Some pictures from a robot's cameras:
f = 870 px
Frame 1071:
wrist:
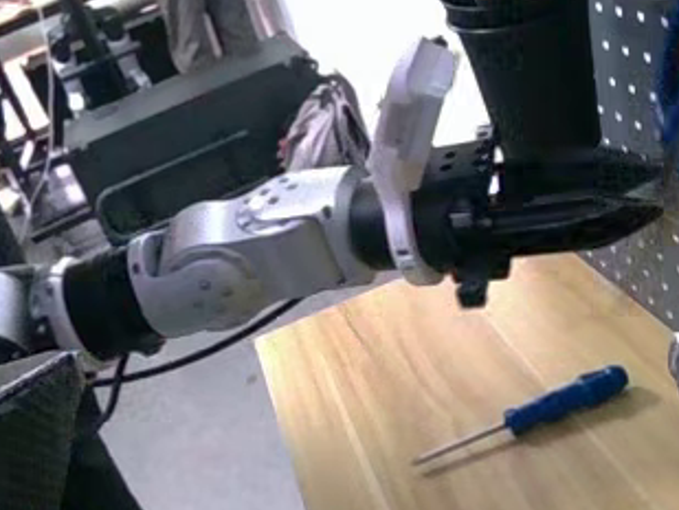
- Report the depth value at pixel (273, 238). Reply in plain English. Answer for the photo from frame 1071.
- 43.7 cm from the camera.
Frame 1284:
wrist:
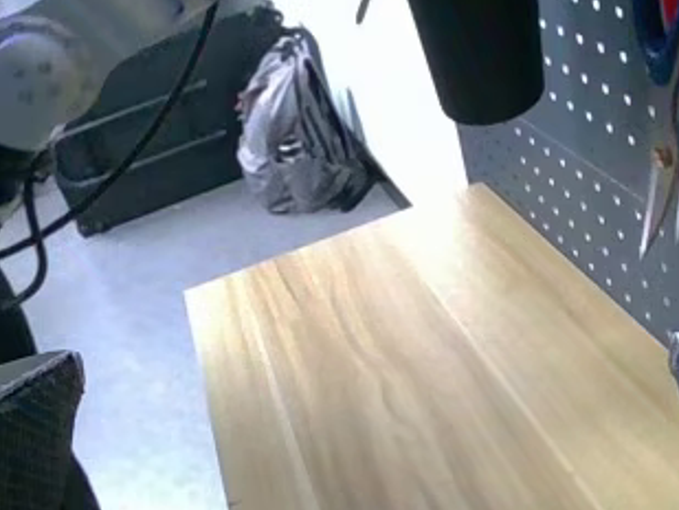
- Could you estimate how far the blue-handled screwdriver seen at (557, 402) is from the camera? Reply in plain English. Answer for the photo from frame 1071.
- Roughly 56.1 cm from the viewpoint.
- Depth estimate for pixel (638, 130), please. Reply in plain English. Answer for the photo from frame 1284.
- Approximately 48.0 cm.
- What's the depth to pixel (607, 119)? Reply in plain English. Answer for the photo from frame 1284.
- About 51.4 cm.
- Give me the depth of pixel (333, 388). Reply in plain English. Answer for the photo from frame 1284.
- That's 57.8 cm.
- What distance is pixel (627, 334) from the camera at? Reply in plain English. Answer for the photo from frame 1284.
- 54.8 cm, roughly.
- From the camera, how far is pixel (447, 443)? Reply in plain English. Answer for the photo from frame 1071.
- The depth is 57.2 cm.
